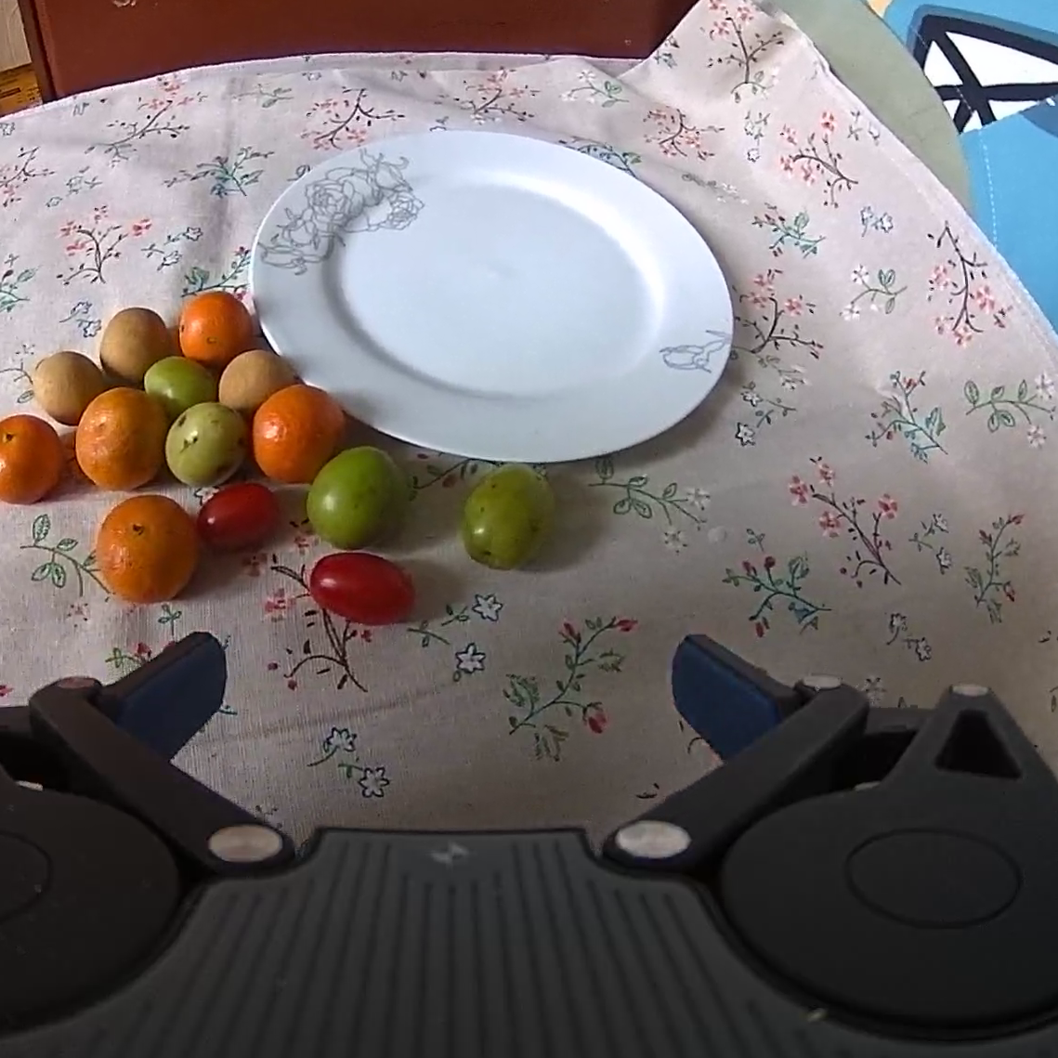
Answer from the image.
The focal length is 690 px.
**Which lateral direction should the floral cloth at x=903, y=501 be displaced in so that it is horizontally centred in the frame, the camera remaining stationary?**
left

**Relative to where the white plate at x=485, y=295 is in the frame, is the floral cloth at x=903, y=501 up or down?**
down

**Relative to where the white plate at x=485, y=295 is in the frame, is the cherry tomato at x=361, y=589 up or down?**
down

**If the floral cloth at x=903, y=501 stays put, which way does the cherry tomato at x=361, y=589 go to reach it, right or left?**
right

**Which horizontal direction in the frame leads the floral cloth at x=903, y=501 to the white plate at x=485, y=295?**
left

